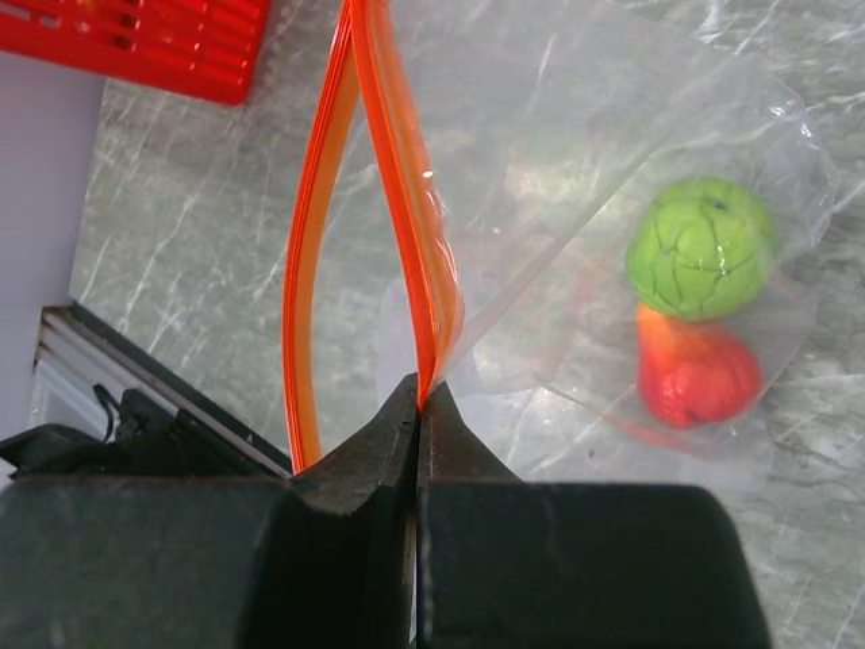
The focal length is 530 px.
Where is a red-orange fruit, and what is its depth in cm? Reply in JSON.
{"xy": [696, 376], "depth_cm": 27.7}
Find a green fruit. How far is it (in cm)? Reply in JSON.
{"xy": [703, 246], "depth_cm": 25.5}
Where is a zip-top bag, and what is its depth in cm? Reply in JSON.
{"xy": [595, 176], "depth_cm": 34.0}
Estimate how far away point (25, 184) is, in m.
0.592
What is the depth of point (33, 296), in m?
0.649
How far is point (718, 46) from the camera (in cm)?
30.4
